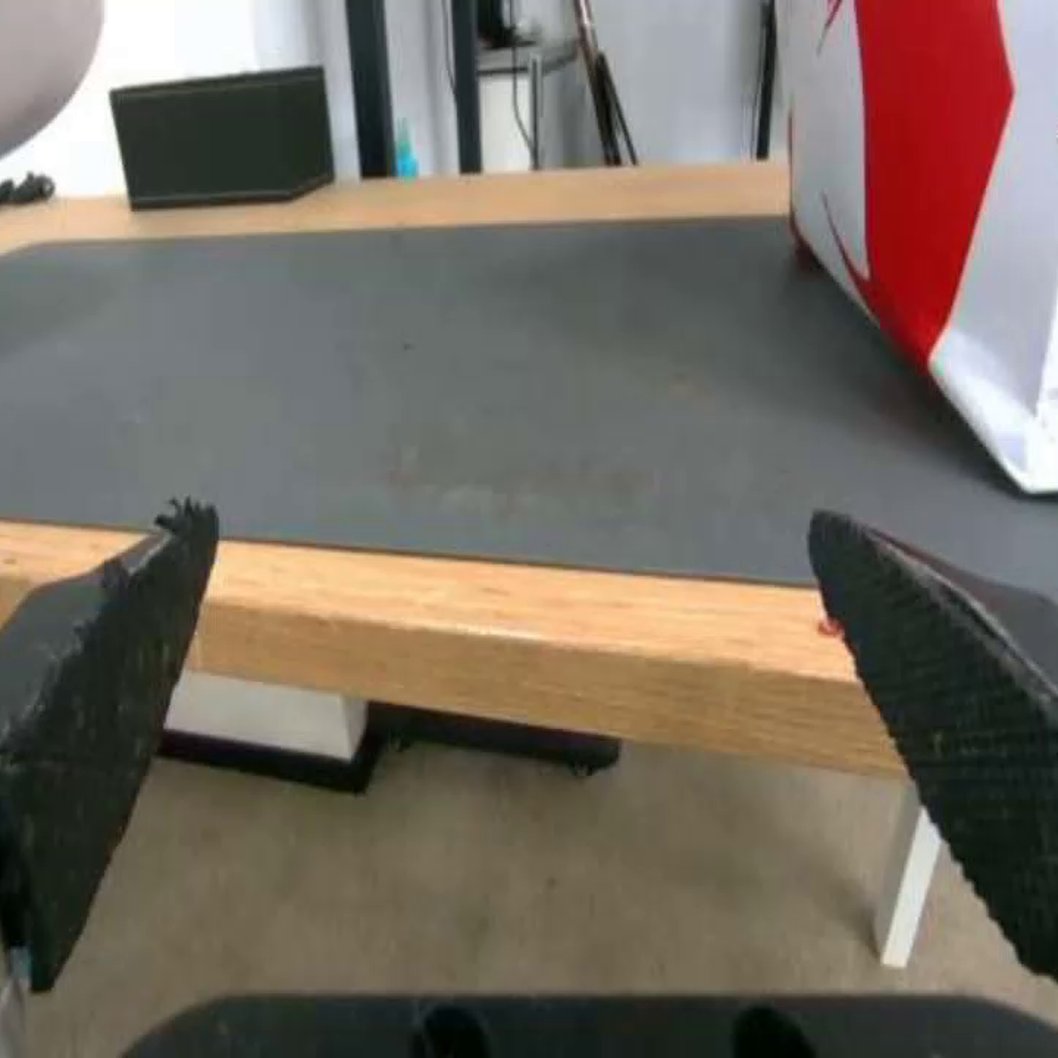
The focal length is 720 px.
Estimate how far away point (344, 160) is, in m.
1.054
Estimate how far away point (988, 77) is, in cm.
20.8
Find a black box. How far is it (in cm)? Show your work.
Pixel: (215, 141)
Opposite edges: (121, 153), (328, 129)
Size in the image = sqrt((328 - 121)**2 + (153 - 129)**2) = 208 px
True size ~ 22.5 cm
Distance = focal length * true size / size in the image = 720 * 22.5 / 208 = 77.9 cm
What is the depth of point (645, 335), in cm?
37.1
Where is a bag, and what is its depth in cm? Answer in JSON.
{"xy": [979, 137], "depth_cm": 21.3}
